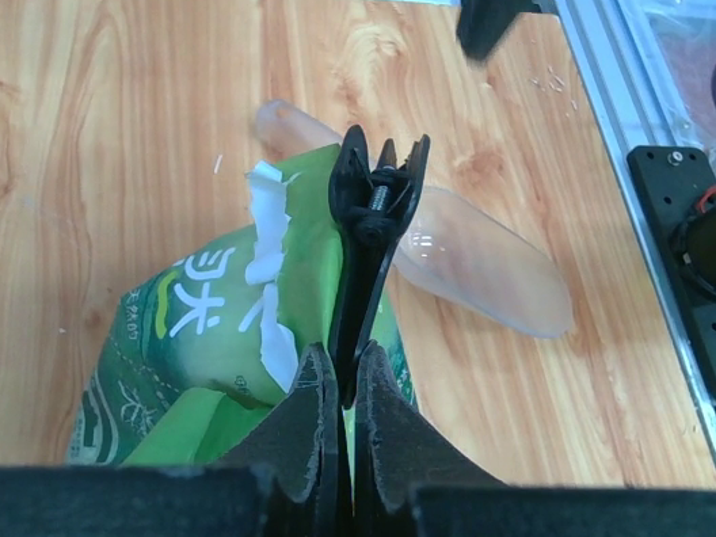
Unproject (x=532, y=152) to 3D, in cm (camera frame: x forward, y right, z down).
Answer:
(44.6, 13.1, -8.7)

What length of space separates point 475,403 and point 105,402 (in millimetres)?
213

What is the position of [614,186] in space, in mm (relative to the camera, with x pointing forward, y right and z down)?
(451, 196, -62)

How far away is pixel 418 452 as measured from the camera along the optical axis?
8.2 cm

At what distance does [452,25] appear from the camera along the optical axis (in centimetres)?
48.4

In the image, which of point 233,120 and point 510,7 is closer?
point 510,7

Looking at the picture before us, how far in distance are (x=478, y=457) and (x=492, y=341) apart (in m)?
0.073

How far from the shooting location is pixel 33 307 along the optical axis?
31.2cm

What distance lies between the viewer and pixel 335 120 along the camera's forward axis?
0.414m

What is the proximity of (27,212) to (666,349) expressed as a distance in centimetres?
41.5

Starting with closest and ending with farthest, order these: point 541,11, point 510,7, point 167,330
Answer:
point 510,7, point 167,330, point 541,11

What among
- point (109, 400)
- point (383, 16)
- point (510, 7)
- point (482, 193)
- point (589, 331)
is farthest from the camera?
point (383, 16)

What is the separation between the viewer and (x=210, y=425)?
0.161 m

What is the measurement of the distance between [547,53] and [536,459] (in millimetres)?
334

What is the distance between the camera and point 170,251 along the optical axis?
0.344 meters

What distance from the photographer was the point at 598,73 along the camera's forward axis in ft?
1.642

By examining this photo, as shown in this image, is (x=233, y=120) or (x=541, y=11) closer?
(x=233, y=120)

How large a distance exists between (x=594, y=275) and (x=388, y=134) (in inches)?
6.90

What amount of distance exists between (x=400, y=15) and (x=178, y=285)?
364mm

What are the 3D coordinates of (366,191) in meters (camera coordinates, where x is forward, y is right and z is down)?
(0.151, 0.002, -0.019)

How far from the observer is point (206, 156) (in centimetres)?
37.7

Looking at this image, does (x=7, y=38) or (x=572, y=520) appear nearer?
(x=572, y=520)

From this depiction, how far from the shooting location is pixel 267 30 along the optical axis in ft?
1.425
